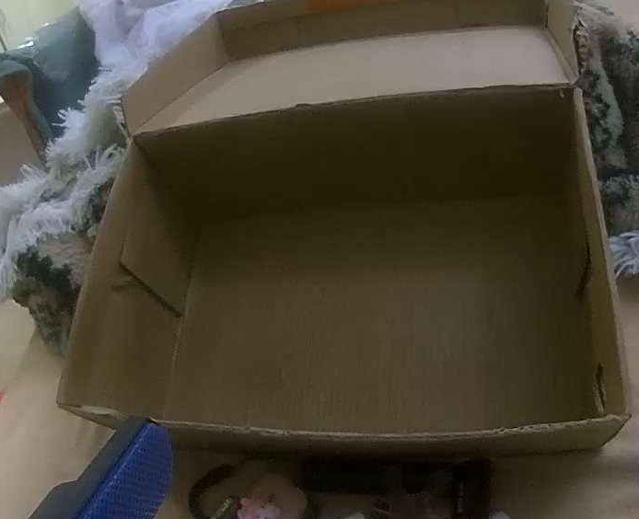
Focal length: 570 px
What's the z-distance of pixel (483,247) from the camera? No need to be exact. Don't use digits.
Thirty-five centimetres
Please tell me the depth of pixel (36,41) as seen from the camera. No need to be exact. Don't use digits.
Sixty-three centimetres
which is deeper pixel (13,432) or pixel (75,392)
Pixel (13,432)
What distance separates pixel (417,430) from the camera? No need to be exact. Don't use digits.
Thirty centimetres
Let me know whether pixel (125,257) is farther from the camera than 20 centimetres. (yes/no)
Yes
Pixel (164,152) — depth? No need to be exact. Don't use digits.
Thirty-seven centimetres
